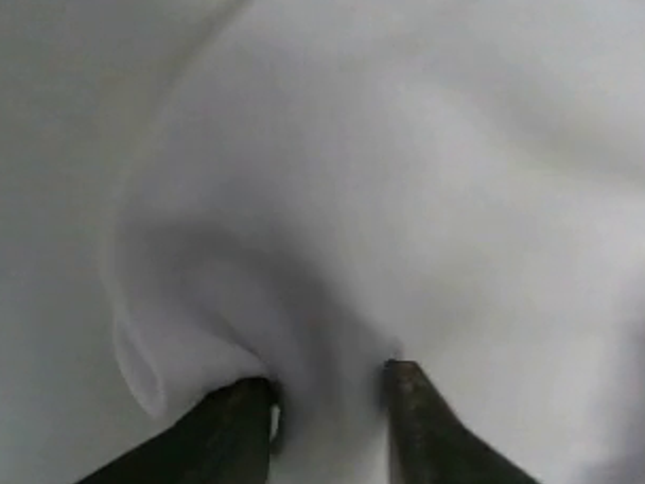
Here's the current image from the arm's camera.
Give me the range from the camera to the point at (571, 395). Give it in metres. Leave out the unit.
0.155

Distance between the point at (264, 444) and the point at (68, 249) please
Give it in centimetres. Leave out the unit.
4.3

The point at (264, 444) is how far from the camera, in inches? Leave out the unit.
5.2

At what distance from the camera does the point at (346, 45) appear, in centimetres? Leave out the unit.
11.0

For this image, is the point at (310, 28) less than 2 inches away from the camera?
no

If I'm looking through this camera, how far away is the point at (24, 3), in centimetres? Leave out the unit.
10.0

